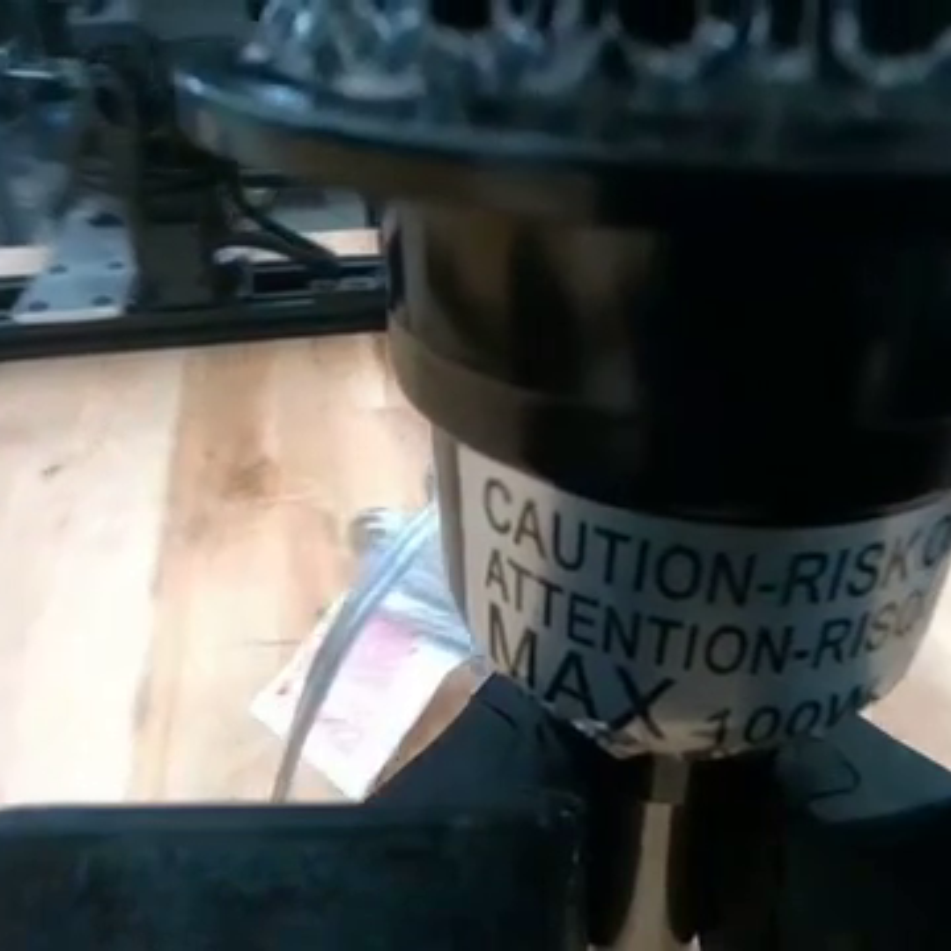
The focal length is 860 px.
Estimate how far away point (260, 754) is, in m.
0.245
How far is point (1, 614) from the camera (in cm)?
28.5
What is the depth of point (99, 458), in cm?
35.8
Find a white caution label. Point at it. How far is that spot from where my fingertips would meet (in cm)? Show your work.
Where the fingertips would meet: at (641, 630), depth ~ 11.0 cm
White caution label: at (704, 635), depth ~ 5.9 cm
Forward = object depth - fingertip depth = 5.9 - 11.0 = -5.1 cm
Right of the fingertips ~ 0.0 cm
Down from the fingertips ~ -0.8 cm
Total distance = sqrt(forward**2 + right**2 + down**2) = sqrt((-5.1)**2 + 0.0**2 + (-0.8)**2) = 5.2 cm
